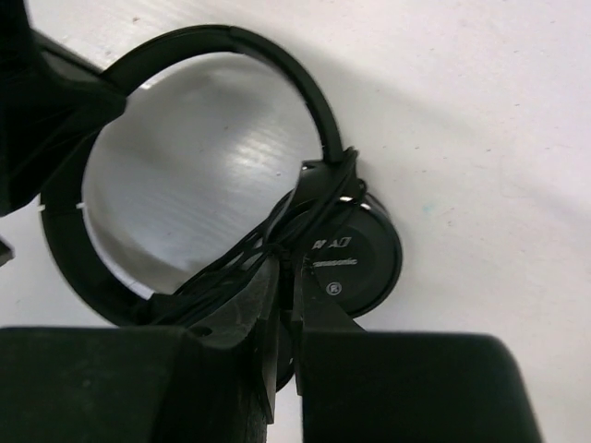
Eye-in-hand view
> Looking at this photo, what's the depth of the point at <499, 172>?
19.9 centimeters
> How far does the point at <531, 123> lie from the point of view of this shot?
19.6 centimeters
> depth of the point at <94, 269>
19.2 centimeters
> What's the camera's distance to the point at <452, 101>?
19.4 centimeters
